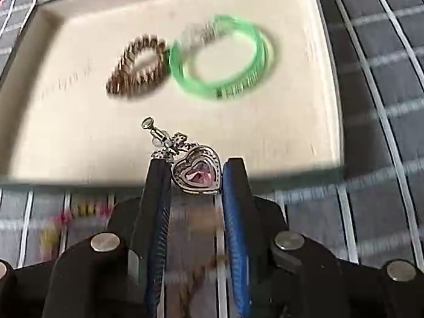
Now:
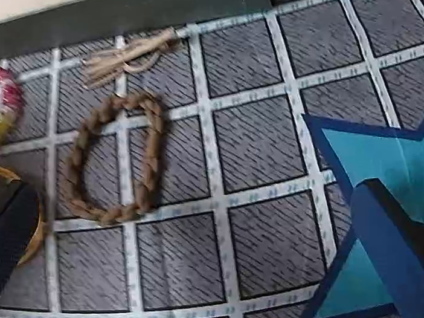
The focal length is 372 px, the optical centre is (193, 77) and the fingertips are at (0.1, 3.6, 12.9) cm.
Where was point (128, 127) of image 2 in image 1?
[227, 277]
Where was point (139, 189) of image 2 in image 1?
out of view
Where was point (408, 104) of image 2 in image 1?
out of view
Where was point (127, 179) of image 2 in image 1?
[225, 317]
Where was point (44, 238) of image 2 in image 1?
out of view
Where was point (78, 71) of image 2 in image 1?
[183, 225]
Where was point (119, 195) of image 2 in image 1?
out of view
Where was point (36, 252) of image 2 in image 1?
out of view
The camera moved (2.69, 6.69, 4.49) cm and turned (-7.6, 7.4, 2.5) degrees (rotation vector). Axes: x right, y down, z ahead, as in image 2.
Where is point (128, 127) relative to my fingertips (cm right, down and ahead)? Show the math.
Match in image 1: (227, 277)
Lens distortion: too large to triangulate
Depth by eye ≈ 16.7 cm
Right of the camera = (x - centre x) * depth / focal length = (128 - 193) * 16.7 / 372 = -2.9 cm
Down from the camera = (y - centre y) * depth / focal length = (127 - 77) * 16.7 / 372 = 2.2 cm
Offset = (right, down, depth) - fingertips = (-2.9, 2.2, 16.7) - (0.1, 3.6, 12.9) = (-3.0, -1.4, 3.8) cm
If I closed now, would that point be between the fingertips? no
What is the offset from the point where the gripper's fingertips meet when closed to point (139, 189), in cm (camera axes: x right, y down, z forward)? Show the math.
Match in image 1: out of view, so can't triangulate
Depth by eye ≈ 14.5 cm
Right of the camera ≈ -2.2 cm
Down from the camera ≈ 4.5 cm
Offset = (right, down, depth) - fingertips = (-2.2, 4.5, 14.5) - (0.1, 3.6, 12.9) = (-2.3, 0.9, 1.6) cm
If I closed now, would that point be between the fingertips? maybe
